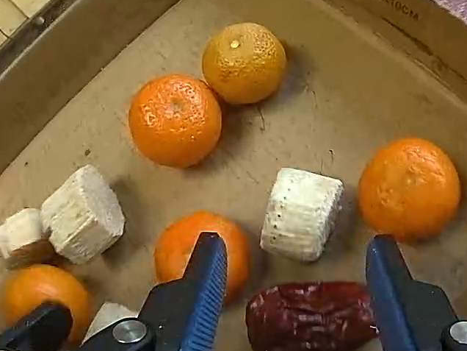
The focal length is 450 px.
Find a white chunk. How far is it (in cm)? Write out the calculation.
Location: (302, 213)
Edge pixels: (288, 257), (312, 173)
Size in the image = sqrt((312 - 288)**2 + (257 - 173)**2) = 87 px
Actual size ~ 2.8 cm
Distance from the camera = focal length * actual size / size in the image = 450 * 2.8 / 87 = 14.5 cm
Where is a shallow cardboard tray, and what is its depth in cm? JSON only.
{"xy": [447, 33], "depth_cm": 15.1}
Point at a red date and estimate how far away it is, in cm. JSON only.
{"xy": [311, 320], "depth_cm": 12.8}
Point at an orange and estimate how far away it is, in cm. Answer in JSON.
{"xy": [408, 188], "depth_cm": 13.7}
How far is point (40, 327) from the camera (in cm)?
11.4
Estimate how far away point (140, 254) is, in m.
0.171
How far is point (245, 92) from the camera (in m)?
0.172
